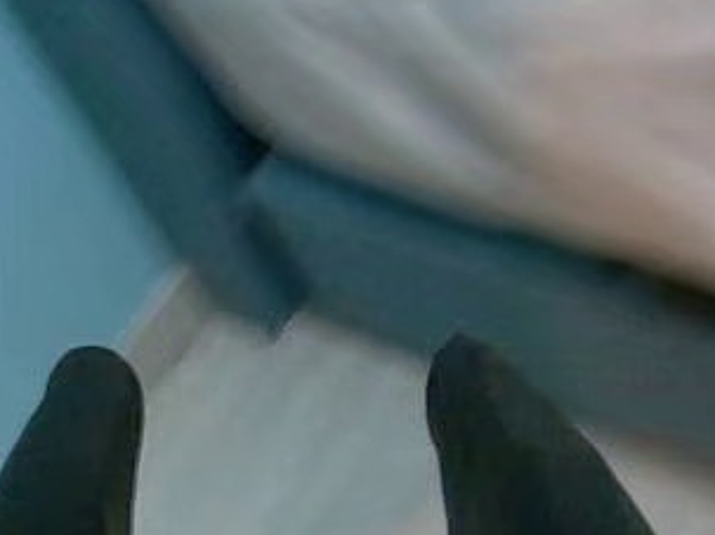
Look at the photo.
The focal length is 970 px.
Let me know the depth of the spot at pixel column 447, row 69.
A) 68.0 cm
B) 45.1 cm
B
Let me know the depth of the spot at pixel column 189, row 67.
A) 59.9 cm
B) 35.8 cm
A
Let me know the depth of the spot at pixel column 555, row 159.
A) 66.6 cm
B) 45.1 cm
B
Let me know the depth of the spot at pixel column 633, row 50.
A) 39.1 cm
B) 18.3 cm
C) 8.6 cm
A
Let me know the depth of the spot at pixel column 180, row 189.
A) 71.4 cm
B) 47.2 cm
A
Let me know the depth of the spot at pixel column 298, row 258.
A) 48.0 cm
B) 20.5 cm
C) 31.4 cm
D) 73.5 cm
D
